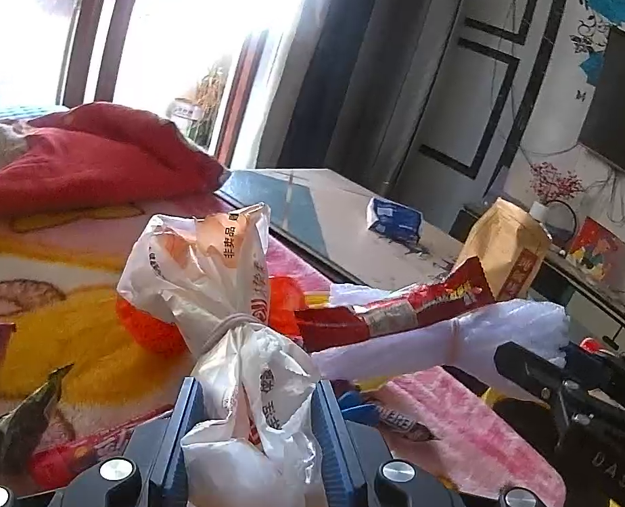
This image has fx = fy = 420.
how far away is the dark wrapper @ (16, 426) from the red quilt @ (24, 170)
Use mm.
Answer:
340 millimeters
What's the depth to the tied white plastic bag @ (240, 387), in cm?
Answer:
11.2 centimeters
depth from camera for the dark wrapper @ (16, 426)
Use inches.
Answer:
5.6 inches
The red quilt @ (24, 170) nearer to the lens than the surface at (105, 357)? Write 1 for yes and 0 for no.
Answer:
0
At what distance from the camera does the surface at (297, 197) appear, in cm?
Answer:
117.8 centimeters
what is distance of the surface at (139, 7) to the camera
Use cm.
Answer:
188.7 centimeters
